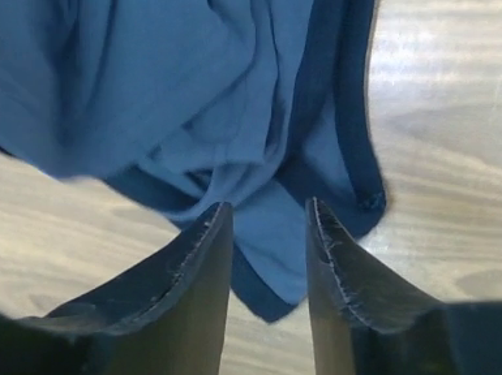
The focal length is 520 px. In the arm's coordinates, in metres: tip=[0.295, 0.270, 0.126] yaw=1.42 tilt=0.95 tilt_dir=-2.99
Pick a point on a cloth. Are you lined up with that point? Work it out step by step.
Cloth: at (136, 5)
Spot straight below the gripper: (355, 189)
Error right in the image ≈ -0.101 m
Error up in the image ≈ 0.091 m
Image right, in the arm's axes = (cos(yaw), sin(yaw)) = (cos(1.42), sin(1.42)) = (0.150, 0.989)
Image up, in the arm's axes = (-sin(yaw), cos(yaw)) = (-0.989, 0.150)
Move = error right × image right + error up × image up = -0.101 × (0.150, 0.989) + 0.091 × (-0.989, 0.150) = (-0.105, -0.086) m
New position = tip + move = (0.295, 0.270) + (-0.105, -0.086) = (0.190, 0.184) m
Length of the move = √((-0.105)² + (-0.086)²) = 0.136 m
Lined up (within 0.02 m)? 0.136 ≥ 0.02, so no
